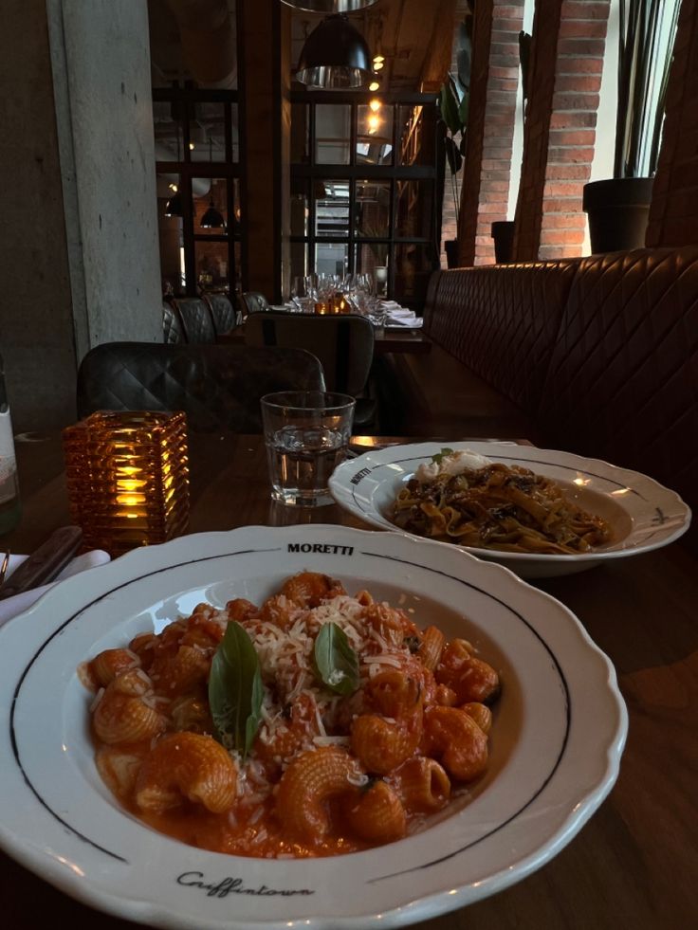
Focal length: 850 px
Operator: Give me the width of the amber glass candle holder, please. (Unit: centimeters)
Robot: approx. 7.9cm
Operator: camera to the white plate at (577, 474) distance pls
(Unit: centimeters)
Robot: approx. 69.1cm
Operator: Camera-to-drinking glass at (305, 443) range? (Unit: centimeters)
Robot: approx. 66.3cm
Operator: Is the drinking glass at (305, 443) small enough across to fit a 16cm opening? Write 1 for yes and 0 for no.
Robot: 1
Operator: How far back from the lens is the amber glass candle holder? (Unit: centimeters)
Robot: approx. 54.8cm
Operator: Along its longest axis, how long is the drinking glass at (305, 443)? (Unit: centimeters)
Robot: approx. 9.1cm
